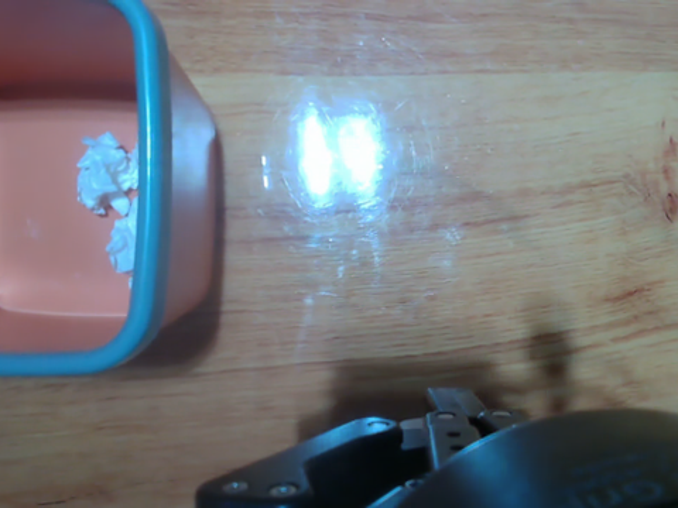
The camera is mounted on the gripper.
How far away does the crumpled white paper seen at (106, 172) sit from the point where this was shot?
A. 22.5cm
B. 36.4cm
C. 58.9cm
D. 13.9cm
B. 36.4cm
